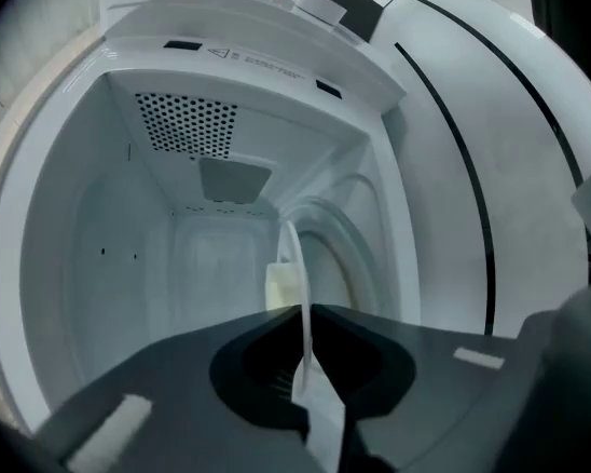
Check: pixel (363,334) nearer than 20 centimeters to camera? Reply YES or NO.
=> YES
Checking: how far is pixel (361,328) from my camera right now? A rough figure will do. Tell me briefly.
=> Looking through the camera, pixel (361,328) is about 7 centimeters away.
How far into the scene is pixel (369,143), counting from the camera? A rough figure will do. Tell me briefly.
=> From the viewpoint of this photo, pixel (369,143) is 10 centimeters away.
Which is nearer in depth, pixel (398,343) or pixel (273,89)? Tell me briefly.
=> Between pixel (273,89) and pixel (398,343), the nearer to the camera turns out to be pixel (398,343).
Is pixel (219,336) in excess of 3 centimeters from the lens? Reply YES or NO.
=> YES
